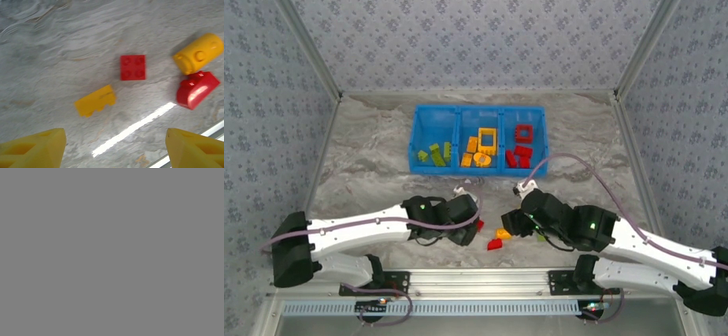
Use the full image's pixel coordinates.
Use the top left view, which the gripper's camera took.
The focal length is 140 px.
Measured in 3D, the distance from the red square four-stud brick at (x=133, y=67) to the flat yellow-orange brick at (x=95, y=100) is 2.4 in.
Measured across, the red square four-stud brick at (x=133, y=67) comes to 1.2 in.
